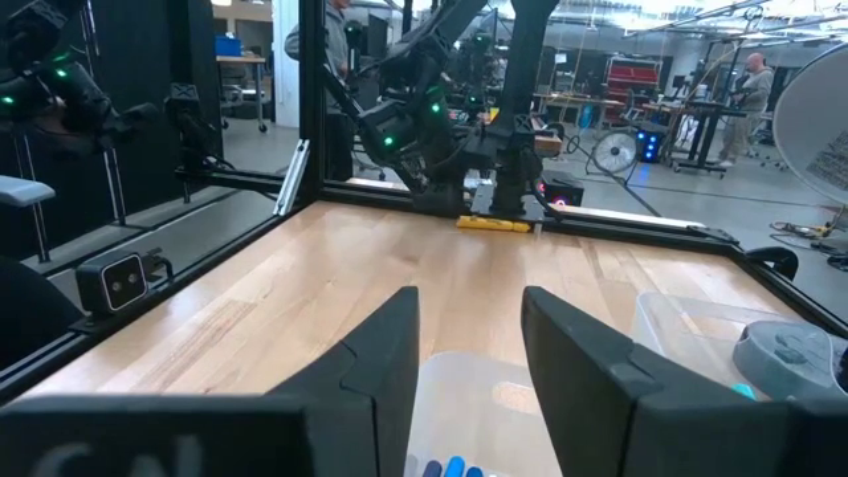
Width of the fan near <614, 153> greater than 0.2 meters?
Yes
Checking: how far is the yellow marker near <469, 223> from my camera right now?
71.9 centimeters
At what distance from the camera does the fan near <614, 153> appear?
361.9 centimeters
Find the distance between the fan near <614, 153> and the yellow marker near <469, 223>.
338.2 centimeters
